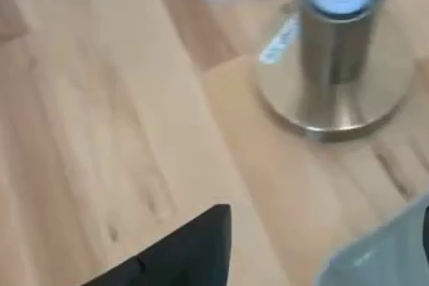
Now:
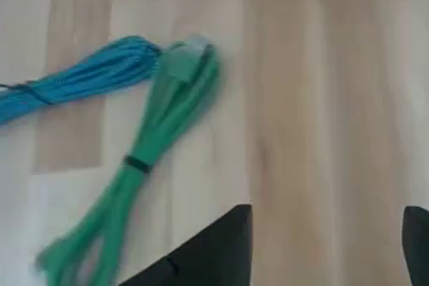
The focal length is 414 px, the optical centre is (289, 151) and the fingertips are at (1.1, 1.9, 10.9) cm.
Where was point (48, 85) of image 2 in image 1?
out of view
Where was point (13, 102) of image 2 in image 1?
out of view
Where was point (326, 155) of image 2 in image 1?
[16, 220]
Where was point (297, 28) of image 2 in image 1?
out of view
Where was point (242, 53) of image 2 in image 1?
out of view
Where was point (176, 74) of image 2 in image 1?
out of view
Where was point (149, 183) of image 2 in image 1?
out of view
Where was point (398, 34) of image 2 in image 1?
[58, 103]
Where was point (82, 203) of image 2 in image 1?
out of view
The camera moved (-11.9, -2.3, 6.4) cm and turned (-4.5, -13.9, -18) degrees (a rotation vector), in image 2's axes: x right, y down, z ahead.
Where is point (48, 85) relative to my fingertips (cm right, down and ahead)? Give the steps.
In image 1: out of view, so can't triangulate
Depth: about 24.1 cm
Right of the camera: about -14.2 cm
Down from the camera: about -3.9 cm
From the fingertips = (right, down, depth) - fingertips = (-14.2, -3.9, 24.1) - (1.1, 1.9, 10.9) = (-15.3, -5.8, 13.2) cm
Would closing now pinch that exact spot? no
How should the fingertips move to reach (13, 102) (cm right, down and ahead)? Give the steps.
In image 1: out of view, so can't triangulate
Depth: about 24.6 cm
Right of the camera: about -16.6 cm
Down from the camera: about -2.9 cm
From the fingertips = (right, down, depth) - fingertips = (-16.6, -2.9, 24.6) - (1.1, 1.9, 10.9) = (-17.7, -4.8, 13.7) cm
Would closing now pinch that exact spot? no
